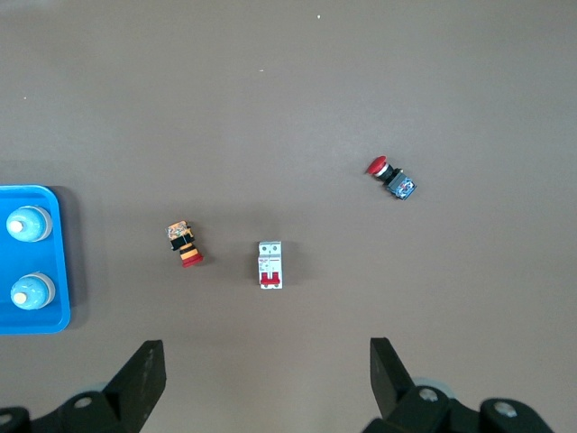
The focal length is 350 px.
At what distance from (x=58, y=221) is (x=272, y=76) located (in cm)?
43.9

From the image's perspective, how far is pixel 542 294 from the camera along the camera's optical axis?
0.63 meters

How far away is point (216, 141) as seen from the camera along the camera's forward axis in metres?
0.60

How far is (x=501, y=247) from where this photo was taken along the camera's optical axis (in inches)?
24.31

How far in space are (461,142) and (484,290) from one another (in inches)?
10.62

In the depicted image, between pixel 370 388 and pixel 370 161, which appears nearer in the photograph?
pixel 370 161

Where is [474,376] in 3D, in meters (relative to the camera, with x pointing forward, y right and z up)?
(0.651, 0.347, -0.299)

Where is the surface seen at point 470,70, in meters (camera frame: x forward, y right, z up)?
(0.577, 0.300, 0.246)

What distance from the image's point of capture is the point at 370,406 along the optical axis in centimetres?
66.1

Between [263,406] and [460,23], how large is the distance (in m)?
0.76

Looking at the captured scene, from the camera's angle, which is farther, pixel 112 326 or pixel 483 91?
pixel 112 326

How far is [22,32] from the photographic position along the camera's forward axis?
575mm

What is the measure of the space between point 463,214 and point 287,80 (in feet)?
1.26

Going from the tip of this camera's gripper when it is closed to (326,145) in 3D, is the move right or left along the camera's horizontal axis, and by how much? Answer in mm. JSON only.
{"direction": "right", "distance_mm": 73}

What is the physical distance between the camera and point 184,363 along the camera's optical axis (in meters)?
0.65

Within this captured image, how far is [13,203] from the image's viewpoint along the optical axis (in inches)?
23.99

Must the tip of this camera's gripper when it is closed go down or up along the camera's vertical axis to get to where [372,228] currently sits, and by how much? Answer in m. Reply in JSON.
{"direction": "up", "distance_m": 0.041}

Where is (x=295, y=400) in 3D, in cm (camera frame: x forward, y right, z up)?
(66.1, 0.9, -34.7)

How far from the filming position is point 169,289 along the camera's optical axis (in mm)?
634

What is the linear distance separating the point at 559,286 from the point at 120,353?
81.9 centimetres

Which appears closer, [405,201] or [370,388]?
[405,201]

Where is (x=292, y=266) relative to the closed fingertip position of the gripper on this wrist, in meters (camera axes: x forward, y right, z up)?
(0.462, 0.014, -0.027)

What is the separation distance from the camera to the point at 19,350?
0.65m

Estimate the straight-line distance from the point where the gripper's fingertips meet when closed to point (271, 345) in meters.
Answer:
0.52

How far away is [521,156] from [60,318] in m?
0.86
